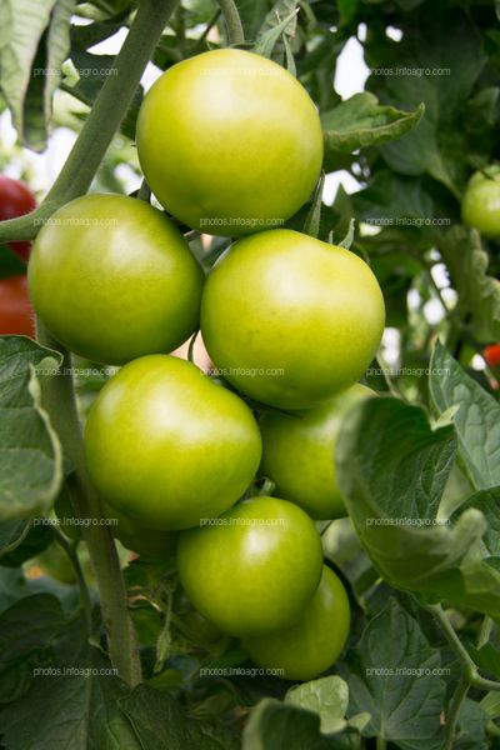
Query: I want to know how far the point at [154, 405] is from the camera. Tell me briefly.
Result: The depth is 0.490 m.
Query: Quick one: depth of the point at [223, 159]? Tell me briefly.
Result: 0.491 m, roughly.
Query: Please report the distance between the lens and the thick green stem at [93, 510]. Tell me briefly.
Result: I'd estimate 0.558 m.
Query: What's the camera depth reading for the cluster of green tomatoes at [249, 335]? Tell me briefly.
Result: It's roughly 0.496 m from the lens.
